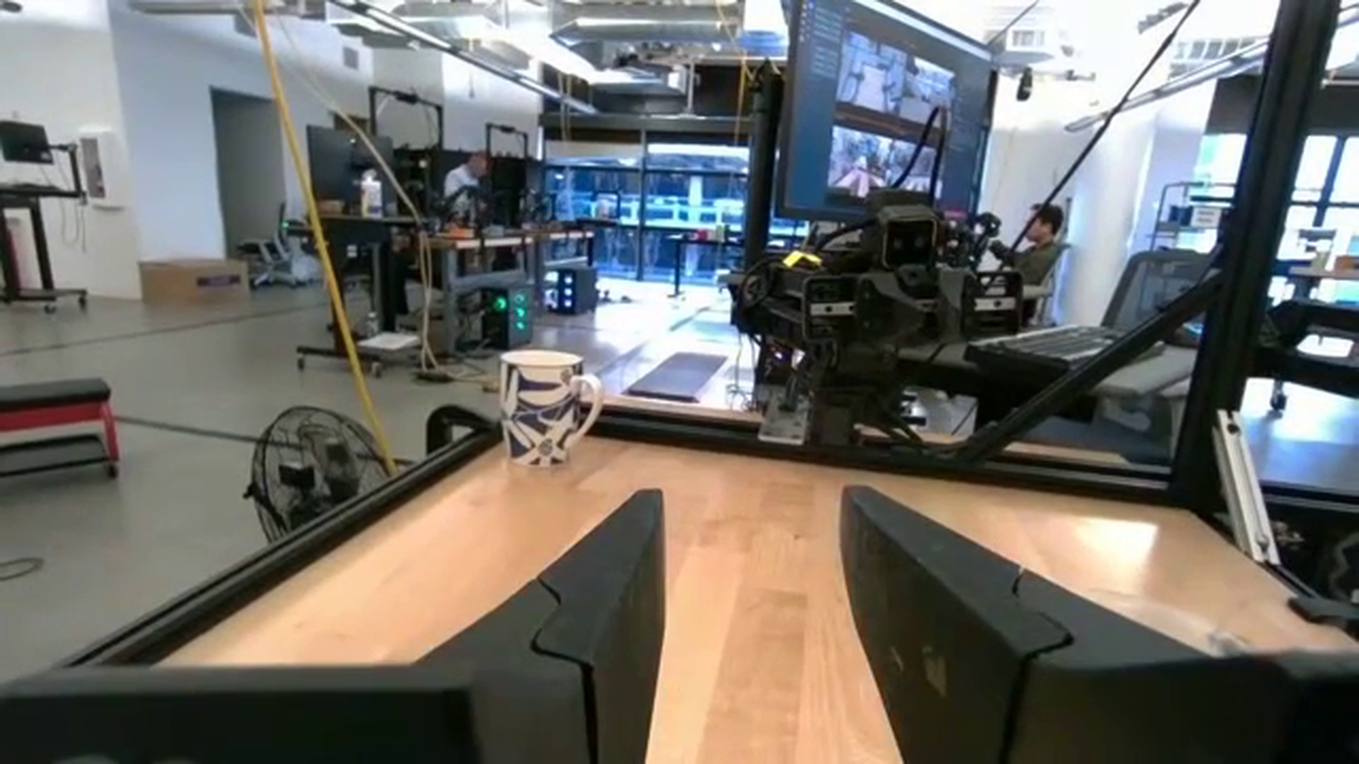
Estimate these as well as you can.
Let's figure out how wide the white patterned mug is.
9.9 cm.
